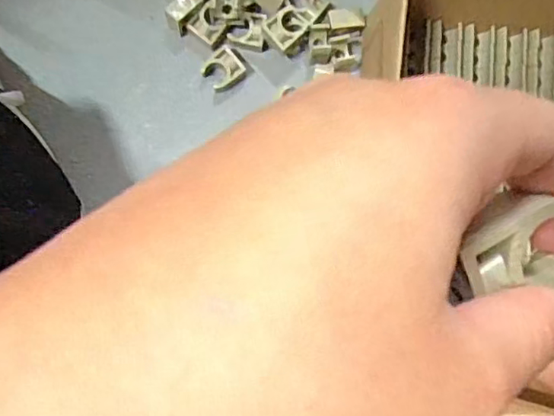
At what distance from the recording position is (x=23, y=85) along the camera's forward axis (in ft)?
1.502

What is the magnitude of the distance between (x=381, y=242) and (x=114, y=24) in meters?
0.452

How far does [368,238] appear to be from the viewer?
74mm

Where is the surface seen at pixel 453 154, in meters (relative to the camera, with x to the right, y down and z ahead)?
(0.027, -0.008, 0.085)

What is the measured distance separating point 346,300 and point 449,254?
0.88 inches

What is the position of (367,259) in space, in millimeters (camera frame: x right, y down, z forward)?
(12, 7, 72)

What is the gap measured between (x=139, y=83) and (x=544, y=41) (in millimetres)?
334

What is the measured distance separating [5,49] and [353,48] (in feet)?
0.944

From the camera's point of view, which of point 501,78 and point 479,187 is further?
point 501,78

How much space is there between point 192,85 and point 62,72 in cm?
10.8

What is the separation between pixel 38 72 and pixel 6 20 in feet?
0.167

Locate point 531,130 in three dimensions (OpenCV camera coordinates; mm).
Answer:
(47, -14, 104)

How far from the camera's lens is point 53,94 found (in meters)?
0.463

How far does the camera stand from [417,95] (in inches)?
3.56

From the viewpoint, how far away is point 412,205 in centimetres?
7.9

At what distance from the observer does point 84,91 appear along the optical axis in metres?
0.467

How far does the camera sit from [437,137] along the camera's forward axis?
8.5cm

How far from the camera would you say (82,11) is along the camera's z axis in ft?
1.544

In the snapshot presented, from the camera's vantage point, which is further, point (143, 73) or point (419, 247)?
point (143, 73)

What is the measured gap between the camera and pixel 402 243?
7.6 cm
